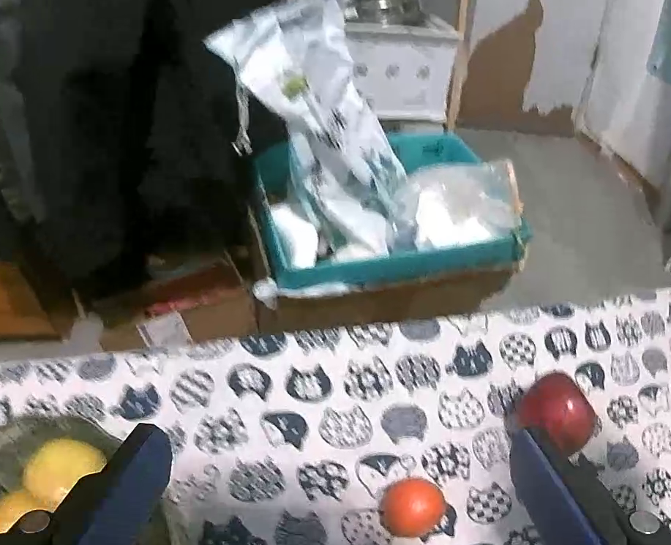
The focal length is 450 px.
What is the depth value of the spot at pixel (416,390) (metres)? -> ~0.375 m
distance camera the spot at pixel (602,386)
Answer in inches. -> ~15.3 in
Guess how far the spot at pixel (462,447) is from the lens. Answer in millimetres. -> ~344 mm
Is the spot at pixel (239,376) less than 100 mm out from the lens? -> no
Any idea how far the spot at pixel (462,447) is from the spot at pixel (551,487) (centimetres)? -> ~28.7 cm
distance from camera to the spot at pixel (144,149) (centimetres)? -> ~56.5 cm
